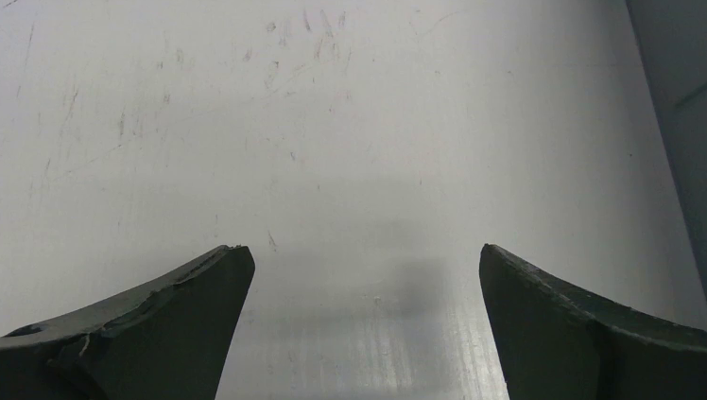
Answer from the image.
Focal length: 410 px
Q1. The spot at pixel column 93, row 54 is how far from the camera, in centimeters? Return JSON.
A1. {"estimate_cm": 21.7}

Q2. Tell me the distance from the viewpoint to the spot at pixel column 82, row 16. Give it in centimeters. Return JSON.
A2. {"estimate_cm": 22.3}

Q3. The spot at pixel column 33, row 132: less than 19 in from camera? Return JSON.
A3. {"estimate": true}

